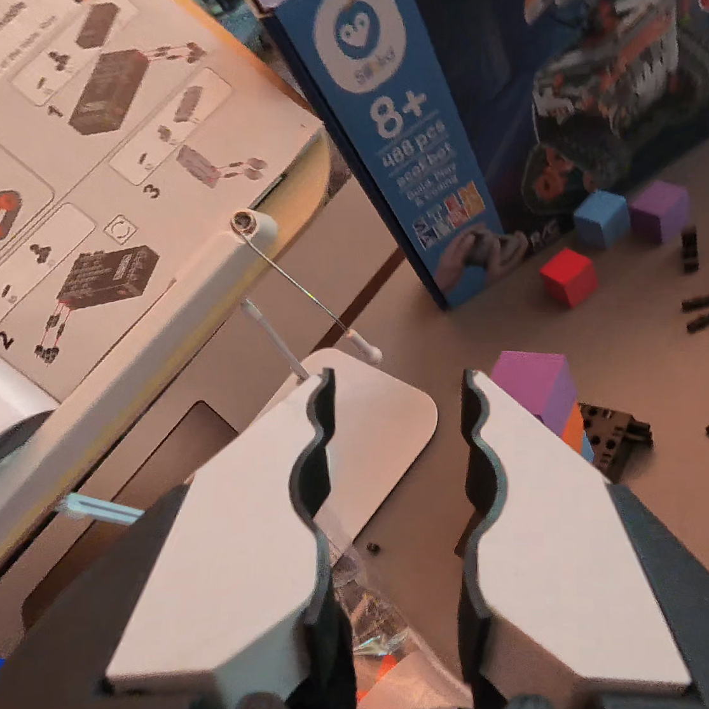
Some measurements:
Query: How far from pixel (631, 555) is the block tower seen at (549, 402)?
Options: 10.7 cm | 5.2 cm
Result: 10.7 cm
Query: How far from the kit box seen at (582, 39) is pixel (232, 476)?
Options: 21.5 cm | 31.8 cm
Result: 31.8 cm
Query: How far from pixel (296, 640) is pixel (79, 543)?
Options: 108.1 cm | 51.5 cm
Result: 51.5 cm
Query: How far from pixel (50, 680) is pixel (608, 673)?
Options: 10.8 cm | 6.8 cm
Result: 6.8 cm
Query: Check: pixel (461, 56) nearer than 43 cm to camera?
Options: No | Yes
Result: Yes
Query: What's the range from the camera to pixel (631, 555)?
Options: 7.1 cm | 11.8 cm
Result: 7.1 cm
